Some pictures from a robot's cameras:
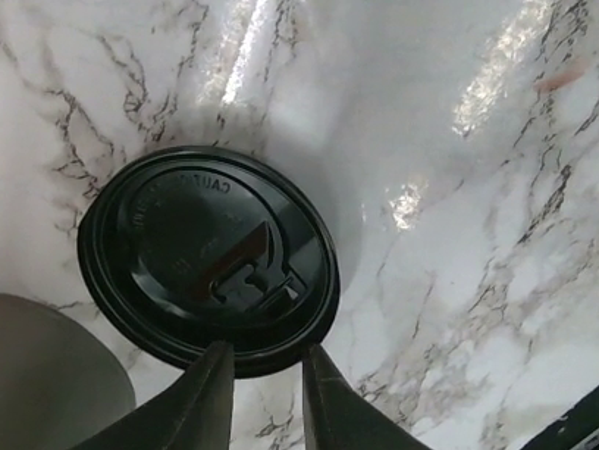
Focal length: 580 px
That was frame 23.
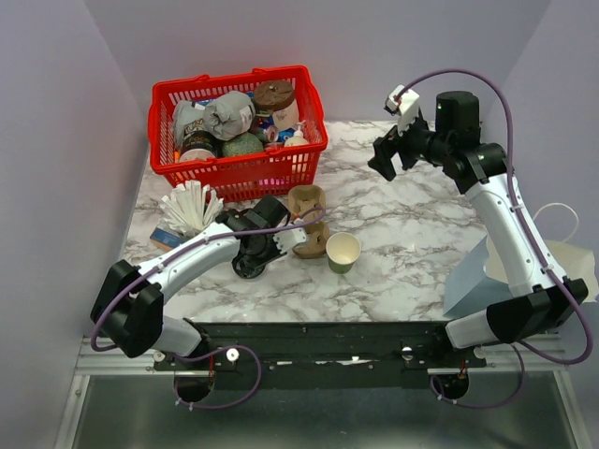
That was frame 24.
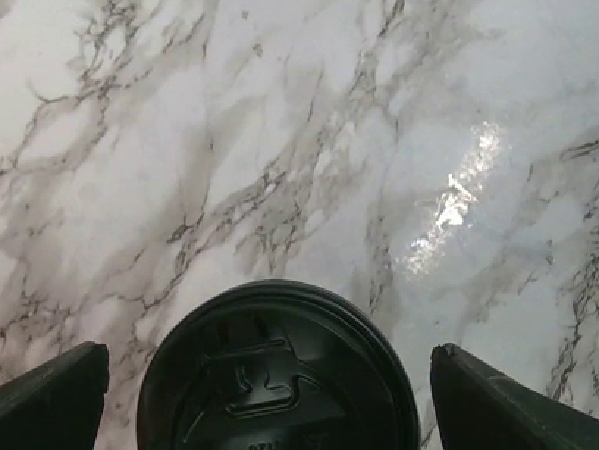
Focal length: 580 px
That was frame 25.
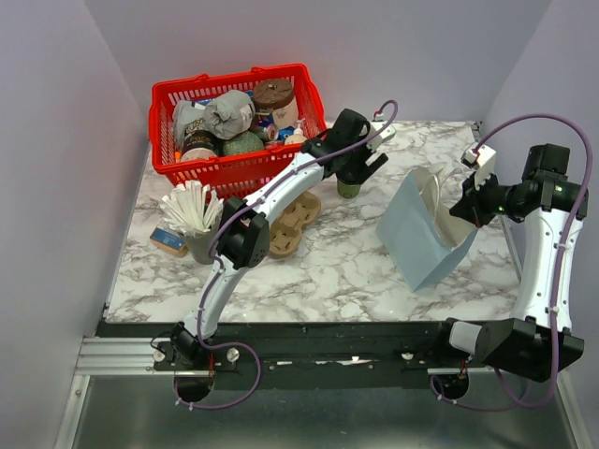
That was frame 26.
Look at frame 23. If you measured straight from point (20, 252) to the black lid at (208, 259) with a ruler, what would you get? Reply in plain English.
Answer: Taking depth into account, point (20, 252) and the black lid at (208, 259) are 8.1 centimeters apart.
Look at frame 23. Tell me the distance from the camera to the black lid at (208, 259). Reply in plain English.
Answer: The depth at the black lid at (208, 259) is 20.9 centimeters.
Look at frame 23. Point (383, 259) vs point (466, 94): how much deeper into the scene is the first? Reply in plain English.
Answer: The depth gap between point (466, 94) and the farther point (383, 259) is 3.3 centimeters.
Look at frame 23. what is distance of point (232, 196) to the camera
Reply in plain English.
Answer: The distance between the lens and point (232, 196) is 19.5 centimeters.
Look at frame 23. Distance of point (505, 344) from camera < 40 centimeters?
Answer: yes
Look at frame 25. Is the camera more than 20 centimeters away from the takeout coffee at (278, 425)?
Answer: no
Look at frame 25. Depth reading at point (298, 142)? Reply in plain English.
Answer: Point (298, 142) appears at a camera distance of 30.0 centimeters.
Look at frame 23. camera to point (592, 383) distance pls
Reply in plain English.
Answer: Judging by eye, point (592, 383) is 22.4 centimeters from the camera.
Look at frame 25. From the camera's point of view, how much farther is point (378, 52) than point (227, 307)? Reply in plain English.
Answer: Behind point (227, 307), at a greater camera distance, sits point (378, 52), by 13.1 centimeters.
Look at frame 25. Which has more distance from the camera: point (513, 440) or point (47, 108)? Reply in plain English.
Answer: Between point (513, 440) and point (47, 108), the one that lies farther from the camera is point (47, 108).
